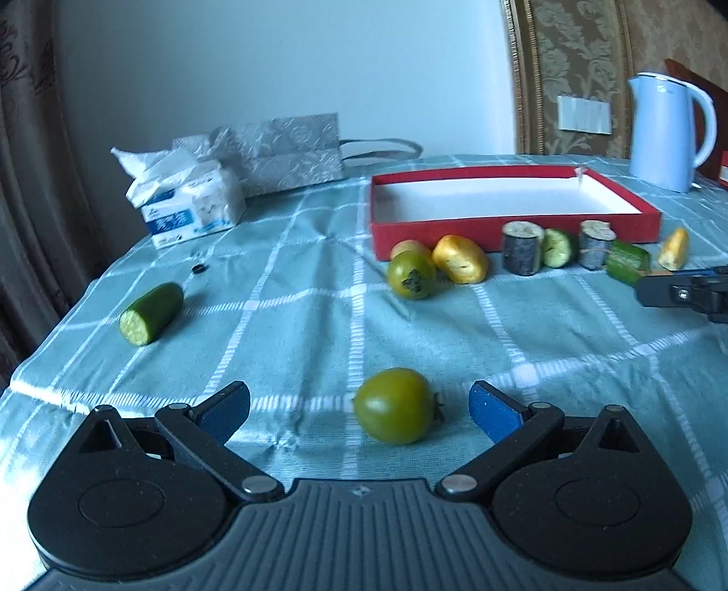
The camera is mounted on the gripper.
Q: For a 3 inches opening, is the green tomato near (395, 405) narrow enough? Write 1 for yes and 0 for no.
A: 1
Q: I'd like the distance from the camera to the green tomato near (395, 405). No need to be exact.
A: 13 centimeters
